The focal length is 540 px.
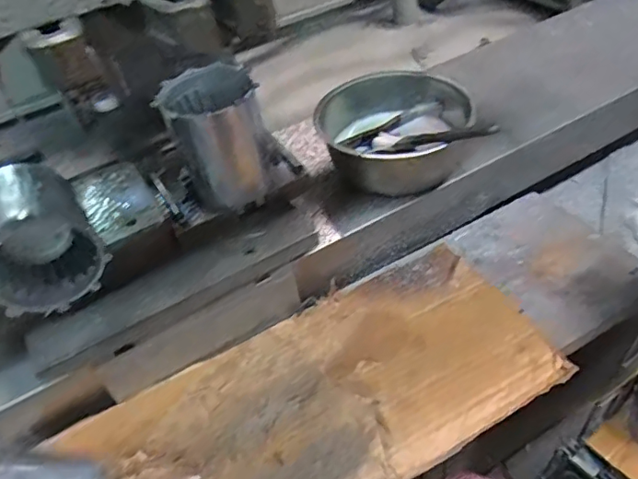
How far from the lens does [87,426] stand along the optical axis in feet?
1.797

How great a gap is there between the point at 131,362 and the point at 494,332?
0.358 meters

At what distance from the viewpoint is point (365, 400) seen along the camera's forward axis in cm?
50.9

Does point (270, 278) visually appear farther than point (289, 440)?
Yes

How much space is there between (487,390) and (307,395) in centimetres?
16.9

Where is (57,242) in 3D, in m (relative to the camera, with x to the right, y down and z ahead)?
(-0.245, 0.003, 0.525)

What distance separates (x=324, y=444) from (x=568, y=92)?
0.804 m

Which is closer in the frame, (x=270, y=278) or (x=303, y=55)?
(x=270, y=278)

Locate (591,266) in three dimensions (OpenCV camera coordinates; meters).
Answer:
(0.298, 0.030, 0.579)

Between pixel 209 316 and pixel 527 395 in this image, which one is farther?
pixel 209 316

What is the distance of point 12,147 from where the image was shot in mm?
1097

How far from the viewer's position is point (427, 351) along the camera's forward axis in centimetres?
54.2

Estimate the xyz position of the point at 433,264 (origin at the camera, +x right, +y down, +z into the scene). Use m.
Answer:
(0.130, 0.029, 0.612)

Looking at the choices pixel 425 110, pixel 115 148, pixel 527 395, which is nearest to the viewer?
pixel 527 395

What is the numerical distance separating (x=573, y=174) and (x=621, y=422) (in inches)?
13.93

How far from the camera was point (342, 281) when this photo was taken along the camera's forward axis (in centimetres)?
64.3

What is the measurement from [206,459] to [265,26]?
1.232 feet

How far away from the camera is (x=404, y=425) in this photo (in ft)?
1.577

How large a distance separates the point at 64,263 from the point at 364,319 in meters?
0.301

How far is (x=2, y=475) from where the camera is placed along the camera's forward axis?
397 mm

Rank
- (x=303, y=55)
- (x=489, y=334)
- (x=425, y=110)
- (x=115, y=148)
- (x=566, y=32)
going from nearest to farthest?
1. (x=489, y=334)
2. (x=425, y=110)
3. (x=566, y=32)
4. (x=115, y=148)
5. (x=303, y=55)

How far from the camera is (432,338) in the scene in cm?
55.3

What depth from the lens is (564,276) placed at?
574 mm
